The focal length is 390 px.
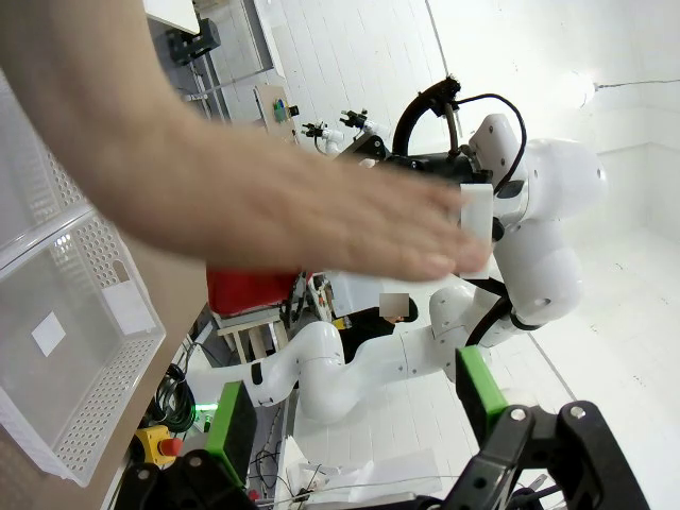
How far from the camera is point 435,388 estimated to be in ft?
9.937

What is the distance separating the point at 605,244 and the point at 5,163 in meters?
4.990

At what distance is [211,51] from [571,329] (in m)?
4.308

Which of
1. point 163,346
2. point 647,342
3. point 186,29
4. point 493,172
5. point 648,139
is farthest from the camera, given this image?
point 648,139

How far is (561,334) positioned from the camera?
2.932m

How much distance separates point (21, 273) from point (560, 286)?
64.5cm

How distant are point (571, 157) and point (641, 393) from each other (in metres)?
2.857

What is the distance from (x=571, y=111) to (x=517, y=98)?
2.139ft

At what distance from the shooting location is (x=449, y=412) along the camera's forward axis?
107.67 inches

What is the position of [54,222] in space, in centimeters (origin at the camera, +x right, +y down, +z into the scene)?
(-33.1, -4.9, 37.5)

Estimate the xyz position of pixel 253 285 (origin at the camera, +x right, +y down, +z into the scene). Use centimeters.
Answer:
(-6.1, 1.7, 29.2)

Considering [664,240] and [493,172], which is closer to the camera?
[493,172]

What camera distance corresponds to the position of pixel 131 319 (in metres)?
0.492

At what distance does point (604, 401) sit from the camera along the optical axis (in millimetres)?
2177

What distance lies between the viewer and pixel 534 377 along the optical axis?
2.639 meters

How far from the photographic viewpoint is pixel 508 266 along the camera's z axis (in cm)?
42.5

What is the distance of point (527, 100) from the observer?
10.960 feet

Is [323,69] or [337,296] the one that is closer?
[337,296]

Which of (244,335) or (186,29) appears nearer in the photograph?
(186,29)

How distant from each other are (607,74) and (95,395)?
4.780 metres

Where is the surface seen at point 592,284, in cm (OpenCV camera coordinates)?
(264.5, 21.2, 330.0)

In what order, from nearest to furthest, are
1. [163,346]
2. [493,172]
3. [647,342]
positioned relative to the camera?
[493,172], [163,346], [647,342]

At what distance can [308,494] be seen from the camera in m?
0.969
